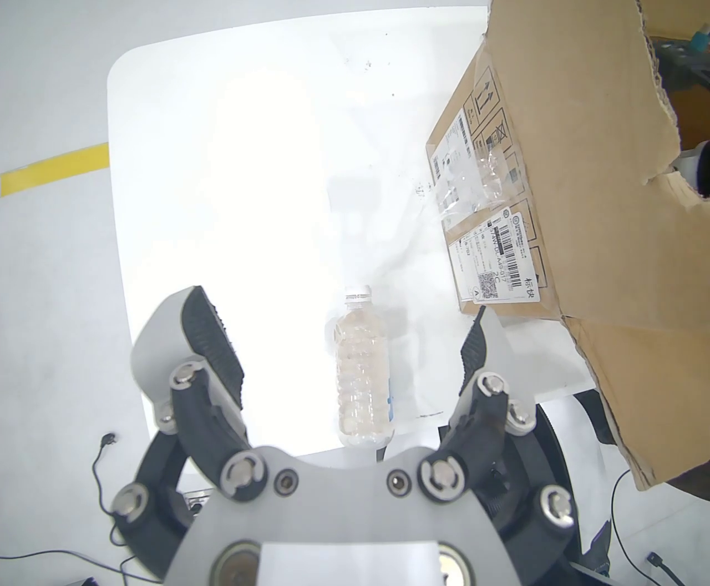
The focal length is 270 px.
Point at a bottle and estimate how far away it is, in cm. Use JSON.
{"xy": [361, 338], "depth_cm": 30.8}
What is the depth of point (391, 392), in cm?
34.6
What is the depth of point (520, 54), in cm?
16.1
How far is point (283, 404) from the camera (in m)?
0.34
